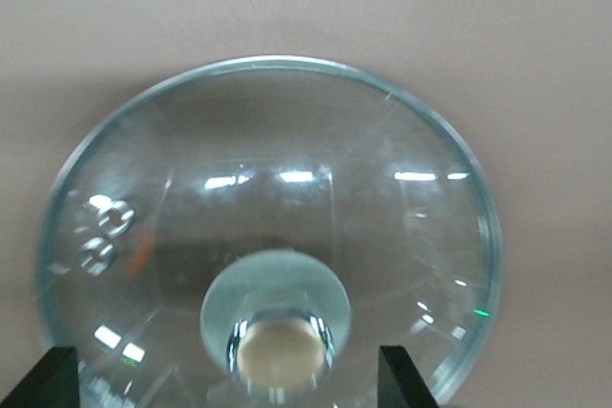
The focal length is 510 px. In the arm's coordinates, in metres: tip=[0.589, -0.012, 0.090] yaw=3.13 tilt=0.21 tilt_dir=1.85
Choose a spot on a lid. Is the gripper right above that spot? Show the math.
Lid: pixel (270, 253)
Spot straight below the gripper: (229, 230)
Offset right in the picture ~ 0.020 m
Offset up in the picture ~ -0.009 m
Picture right, in the arm's axes = (cos(yaw), sin(yaw)) = (cos(3.13), sin(3.13)) = (-1.000, 0.012)
Picture up, in the arm's axes = (-sin(yaw), cos(yaw)) = (-0.012, -1.000)
Move = offset right * picture right + offset up * picture up = 0.020 * (-1.000, 0.012) + (-0.009) * (-0.012, -1.000) = (-0.020, 0.009) m
Target = tip + move = (0.589, -0.012) + (-0.020, 0.009) = (0.569, -0.003) m
Distance to move = sqrt((-0.020)**2 + 0.009**2) = 0.022 m
Lined up (within 0.02 m)? 0.022 >= 0.02, so no
